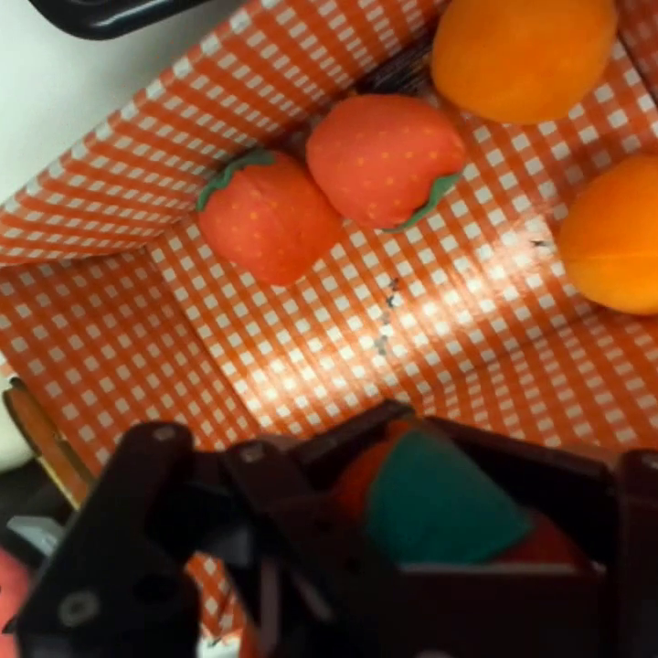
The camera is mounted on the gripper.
Query: Cutting the photo along a vertical line between the orange at x=519, y=48 and the red strawberry-like fruit at x=385, y=147, which half, left or right, would the red strawberry-like fruit at x=385, y=147 end up in?
Result: left
Query: Seen from the camera, does reaching the red strawberry-like fruit at x=385, y=147 from its left put the hand between the orange at x=519, y=48 and the red strawberry-like fruit at x=385, y=147?
Result: no
Query: With 12 o'clock as straight ahead, which is closer to the direction of the box at x=441, y=321 for a viewer in front of the camera looking back at it: 3 o'clock or 9 o'clock?
Result: 9 o'clock
Query: If pixels are streamed from the bottom row upward, does the orange at x=519, y=48 arrive after the red strawberry-like fruit at x=385, y=147?
Result: yes
